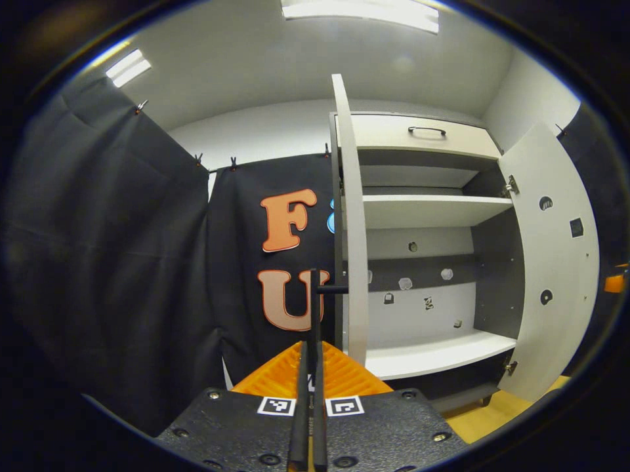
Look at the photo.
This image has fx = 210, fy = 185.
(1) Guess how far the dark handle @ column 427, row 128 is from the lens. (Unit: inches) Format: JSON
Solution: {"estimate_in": 17}
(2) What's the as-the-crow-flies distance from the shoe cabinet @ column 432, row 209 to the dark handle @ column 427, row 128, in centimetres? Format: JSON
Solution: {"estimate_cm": 24}
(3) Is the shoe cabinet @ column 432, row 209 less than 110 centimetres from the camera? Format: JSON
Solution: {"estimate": true}
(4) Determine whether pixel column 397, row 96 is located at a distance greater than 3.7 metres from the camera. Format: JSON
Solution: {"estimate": false}
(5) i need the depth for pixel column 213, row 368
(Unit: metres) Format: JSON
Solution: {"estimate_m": 0.73}
